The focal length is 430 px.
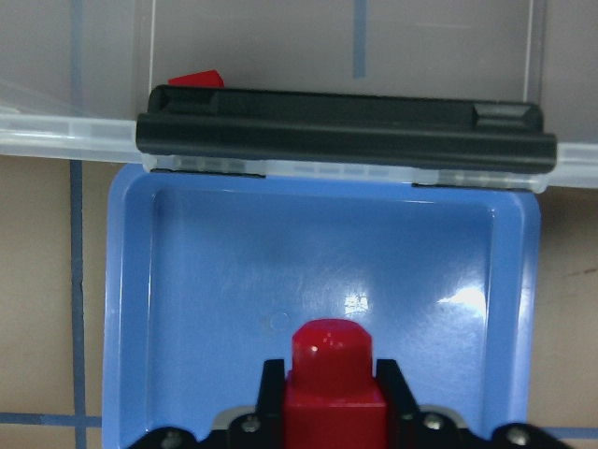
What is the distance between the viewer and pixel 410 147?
0.612 ft

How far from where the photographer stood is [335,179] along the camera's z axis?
19.8cm

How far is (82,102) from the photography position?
362mm

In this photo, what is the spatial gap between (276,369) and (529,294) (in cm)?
26.7

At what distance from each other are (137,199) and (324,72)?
0.18m

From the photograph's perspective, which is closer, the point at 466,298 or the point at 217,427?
the point at 217,427

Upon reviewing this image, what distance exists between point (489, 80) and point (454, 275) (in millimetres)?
162

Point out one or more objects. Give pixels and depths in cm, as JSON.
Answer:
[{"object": "tray floor", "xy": [326, 263], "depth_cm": 36.3}, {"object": "block", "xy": [332, 375], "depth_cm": 13.6}]

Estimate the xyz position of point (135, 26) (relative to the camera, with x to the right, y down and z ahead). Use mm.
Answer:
(-139, -164, 358)

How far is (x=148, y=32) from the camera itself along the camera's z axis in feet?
1.17

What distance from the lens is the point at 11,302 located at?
375mm

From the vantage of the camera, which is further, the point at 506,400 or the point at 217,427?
the point at 506,400

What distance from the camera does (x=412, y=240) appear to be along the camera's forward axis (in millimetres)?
360

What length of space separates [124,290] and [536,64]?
14.99 inches

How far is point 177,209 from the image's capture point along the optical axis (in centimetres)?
36.4

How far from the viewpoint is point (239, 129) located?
0.19 meters

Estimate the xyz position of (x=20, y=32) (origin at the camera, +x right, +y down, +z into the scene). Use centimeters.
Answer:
(-23.8, -16.1, 36.1)

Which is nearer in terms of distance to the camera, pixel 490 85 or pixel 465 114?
pixel 465 114
